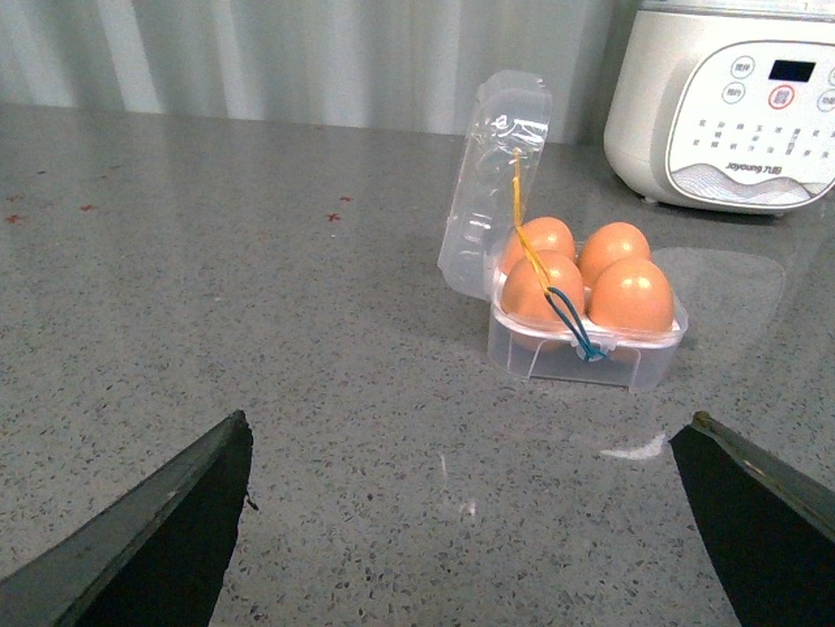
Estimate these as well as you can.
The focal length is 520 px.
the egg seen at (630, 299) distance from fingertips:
176 millimeters
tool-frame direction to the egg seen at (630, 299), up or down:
down
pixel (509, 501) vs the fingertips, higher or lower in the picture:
lower
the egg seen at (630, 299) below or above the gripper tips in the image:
above
